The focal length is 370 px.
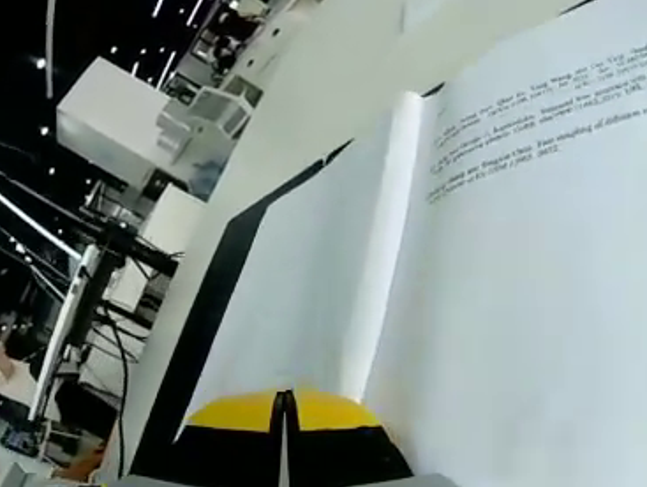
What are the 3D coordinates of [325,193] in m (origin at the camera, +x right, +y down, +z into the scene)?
(0.001, -0.031, 0.232)

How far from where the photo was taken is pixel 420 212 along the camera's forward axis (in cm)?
13.4

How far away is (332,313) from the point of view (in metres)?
0.156

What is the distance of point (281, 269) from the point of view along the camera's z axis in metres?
0.233

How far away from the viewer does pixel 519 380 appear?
0.074 m

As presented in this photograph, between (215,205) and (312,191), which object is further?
(215,205)

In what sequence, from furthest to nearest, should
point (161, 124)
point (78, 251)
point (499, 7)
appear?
1. point (161, 124)
2. point (78, 251)
3. point (499, 7)

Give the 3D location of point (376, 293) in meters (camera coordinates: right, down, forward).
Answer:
(0.020, 0.018, 0.135)

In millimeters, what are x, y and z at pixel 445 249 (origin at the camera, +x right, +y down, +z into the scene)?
(39, 2, 115)

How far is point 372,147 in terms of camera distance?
197 millimetres

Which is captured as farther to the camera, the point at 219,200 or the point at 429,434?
the point at 219,200

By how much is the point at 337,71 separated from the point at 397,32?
10.0 cm

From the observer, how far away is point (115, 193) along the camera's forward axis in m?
4.430

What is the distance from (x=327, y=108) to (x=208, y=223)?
266mm

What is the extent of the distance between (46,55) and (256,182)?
164.18 inches

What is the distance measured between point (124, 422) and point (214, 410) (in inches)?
16.14

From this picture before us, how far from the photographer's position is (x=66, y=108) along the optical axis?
11.541 ft

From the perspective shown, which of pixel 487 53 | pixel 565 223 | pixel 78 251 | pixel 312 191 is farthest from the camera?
pixel 78 251

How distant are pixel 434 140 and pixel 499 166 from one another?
0.045 metres

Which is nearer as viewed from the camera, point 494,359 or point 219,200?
point 494,359

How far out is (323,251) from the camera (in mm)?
193

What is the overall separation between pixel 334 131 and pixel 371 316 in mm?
193

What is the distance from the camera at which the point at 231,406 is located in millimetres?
96
